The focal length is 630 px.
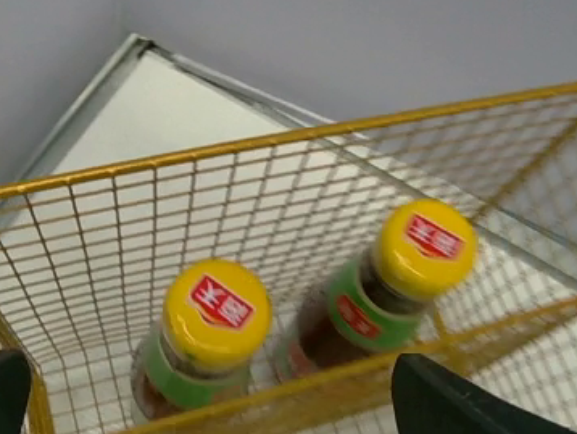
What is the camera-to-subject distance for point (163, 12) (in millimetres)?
507

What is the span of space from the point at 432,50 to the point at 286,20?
0.106m

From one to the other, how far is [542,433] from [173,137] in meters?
0.413

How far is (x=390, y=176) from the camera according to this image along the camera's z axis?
19.99 inches

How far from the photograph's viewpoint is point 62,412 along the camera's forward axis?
364 mm

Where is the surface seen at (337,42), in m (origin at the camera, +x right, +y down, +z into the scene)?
(0.033, -0.121, 0.464)

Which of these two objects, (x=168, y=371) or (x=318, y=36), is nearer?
(x=168, y=371)

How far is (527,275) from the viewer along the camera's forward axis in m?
0.487

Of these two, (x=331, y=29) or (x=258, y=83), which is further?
(x=258, y=83)

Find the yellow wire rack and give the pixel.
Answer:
(257,154)

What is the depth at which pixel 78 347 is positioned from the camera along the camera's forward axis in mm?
384

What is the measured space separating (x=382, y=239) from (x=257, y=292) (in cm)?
5.0

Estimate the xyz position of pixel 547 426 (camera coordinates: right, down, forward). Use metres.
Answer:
(0.040, 0.032, 0.097)

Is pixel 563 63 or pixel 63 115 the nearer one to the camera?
pixel 563 63

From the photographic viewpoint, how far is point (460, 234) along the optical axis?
0.215m

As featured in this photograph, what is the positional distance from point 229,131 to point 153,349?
0.298 metres

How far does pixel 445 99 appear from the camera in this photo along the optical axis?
1.519 feet

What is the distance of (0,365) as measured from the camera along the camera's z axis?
0.128 m
